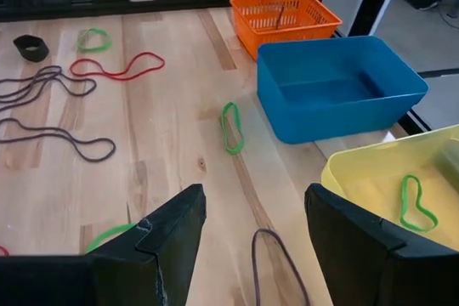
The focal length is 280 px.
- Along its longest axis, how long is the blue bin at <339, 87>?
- Approx. 0.199m.
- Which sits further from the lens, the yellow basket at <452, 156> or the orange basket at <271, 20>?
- The orange basket.
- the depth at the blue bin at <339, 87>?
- Approx. 0.414m.
